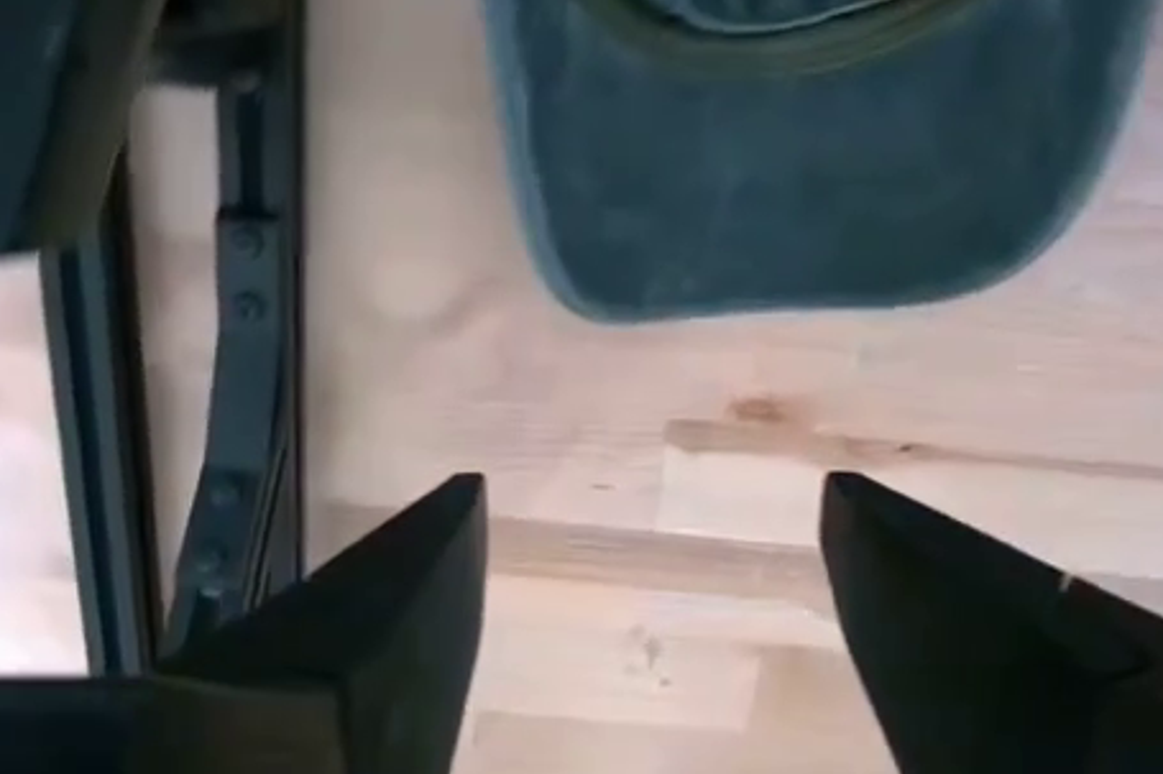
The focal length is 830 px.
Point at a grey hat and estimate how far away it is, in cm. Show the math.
Location: (814, 67)
Edges: (502, 103), (1125, 103)
Size in pixels = 1125 − 502 = 623 px
Real size ≈ 16.1 cm
Distance from the camera = focal length × real size / size in pixels = 830 × 16.1 / 623 = 21.4 cm
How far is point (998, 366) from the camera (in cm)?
28.2
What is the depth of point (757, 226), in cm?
25.2
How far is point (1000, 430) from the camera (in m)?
0.29
